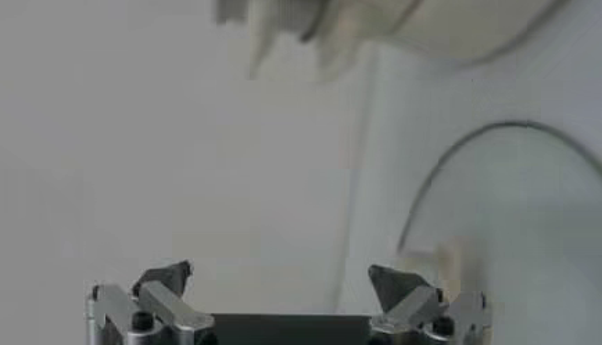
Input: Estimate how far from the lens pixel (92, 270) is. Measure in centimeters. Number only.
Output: 59.9
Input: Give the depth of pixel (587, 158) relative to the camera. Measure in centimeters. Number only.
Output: 26.8
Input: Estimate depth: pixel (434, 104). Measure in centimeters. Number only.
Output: 45.0
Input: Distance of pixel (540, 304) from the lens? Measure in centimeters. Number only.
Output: 28.8
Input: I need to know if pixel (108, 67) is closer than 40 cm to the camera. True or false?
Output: False
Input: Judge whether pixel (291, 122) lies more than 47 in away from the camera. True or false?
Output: False
